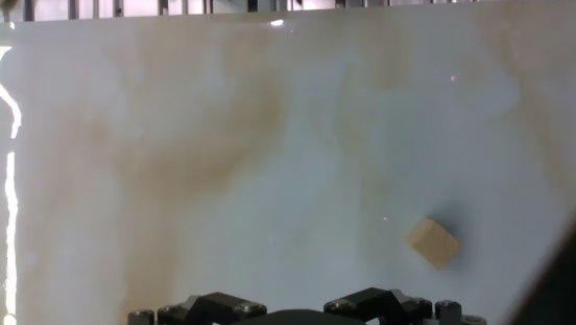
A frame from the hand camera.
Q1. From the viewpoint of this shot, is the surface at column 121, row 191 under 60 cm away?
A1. Yes

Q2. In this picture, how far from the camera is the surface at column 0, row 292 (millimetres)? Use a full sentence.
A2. Relative to the camera, the surface at column 0, row 292 sits at a depth of 426 mm.

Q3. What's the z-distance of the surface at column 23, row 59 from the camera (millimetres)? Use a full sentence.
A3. In this image, the depth of the surface at column 23, row 59 is roughly 427 mm.

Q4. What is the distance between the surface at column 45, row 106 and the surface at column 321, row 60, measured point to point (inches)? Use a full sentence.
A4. A straight line from the surface at column 45, row 106 to the surface at column 321, row 60 would be 9.8 in long.

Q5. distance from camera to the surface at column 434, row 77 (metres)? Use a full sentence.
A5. The depth of the surface at column 434, row 77 is 0.423 m.

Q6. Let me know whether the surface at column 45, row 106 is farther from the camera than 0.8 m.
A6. No

